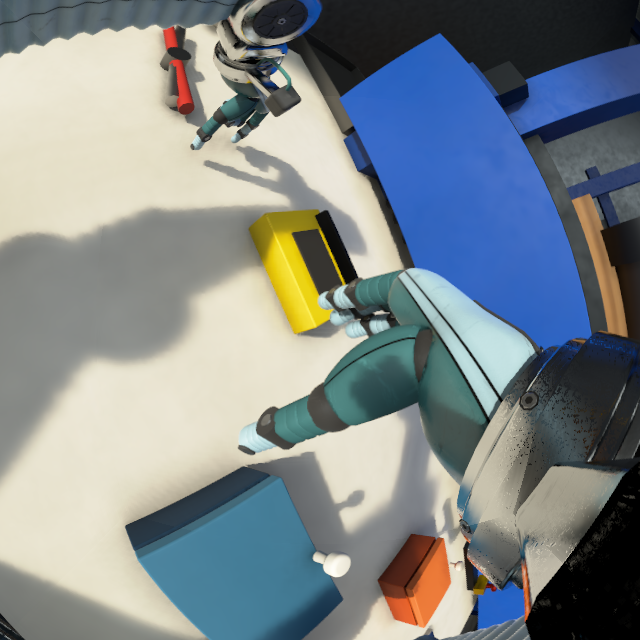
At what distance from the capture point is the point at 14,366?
12.2 cm

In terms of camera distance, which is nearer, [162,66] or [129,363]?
[129,363]

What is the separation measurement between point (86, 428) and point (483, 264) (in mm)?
550

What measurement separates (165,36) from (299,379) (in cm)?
59.7

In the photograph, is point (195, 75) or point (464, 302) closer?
point (464, 302)

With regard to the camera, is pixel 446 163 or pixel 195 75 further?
pixel 446 163

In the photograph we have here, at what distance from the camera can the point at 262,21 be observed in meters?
0.116

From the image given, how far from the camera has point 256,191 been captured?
0.347m

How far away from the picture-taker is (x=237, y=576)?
0.476 feet

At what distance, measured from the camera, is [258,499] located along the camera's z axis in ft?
0.595

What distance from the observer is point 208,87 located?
0.323 meters

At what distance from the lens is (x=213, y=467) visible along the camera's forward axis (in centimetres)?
22.3

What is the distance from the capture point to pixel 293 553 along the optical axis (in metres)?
0.183

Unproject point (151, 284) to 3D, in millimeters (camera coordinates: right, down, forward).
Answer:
(-152, -32, 226)

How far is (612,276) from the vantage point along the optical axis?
45.7 cm

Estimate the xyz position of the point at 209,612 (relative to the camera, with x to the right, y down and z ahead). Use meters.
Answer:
(-0.081, 0.213, 0.117)

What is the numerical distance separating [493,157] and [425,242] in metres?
0.201

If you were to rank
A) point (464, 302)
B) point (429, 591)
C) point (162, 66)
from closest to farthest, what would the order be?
point (464, 302), point (162, 66), point (429, 591)

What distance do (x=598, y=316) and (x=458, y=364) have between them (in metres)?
0.650

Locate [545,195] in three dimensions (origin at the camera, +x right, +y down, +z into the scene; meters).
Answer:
(0.354, -0.195, 0.319)

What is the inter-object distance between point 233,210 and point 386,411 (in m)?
0.305

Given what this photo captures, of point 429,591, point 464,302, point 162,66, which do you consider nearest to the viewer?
point 464,302

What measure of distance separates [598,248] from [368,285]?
79.4 cm
